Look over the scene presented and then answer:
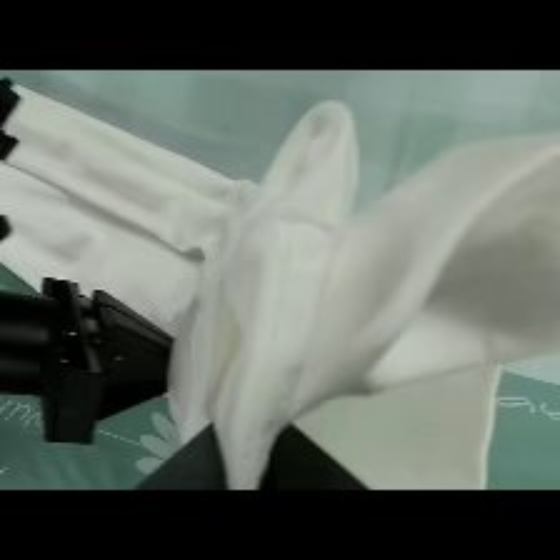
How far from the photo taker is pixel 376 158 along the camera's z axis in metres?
0.403

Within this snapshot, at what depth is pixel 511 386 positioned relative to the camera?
385 millimetres

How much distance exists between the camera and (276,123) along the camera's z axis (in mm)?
422

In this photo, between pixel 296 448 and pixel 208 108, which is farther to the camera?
pixel 208 108

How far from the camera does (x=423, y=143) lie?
0.392m

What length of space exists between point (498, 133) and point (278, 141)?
148 mm

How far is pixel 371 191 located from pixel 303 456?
29.4 cm

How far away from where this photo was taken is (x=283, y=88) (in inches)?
16.51

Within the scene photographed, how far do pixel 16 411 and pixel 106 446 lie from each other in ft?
0.283

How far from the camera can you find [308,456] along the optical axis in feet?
0.498

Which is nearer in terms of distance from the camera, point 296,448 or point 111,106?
point 296,448

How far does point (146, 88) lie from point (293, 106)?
0.391 feet

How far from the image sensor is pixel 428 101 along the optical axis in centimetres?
38.9

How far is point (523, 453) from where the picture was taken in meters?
0.385

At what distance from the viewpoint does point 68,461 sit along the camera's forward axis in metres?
0.479

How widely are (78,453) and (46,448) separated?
0.031m

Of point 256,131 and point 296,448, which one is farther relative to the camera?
point 256,131

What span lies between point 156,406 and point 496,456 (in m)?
0.250

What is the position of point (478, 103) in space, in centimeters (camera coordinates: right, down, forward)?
(15.6, -13.7, 38.0)

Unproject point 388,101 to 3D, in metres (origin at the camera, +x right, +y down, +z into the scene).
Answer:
(0.101, -0.146, 0.398)

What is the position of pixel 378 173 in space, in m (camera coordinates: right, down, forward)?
(0.095, -0.097, 0.403)
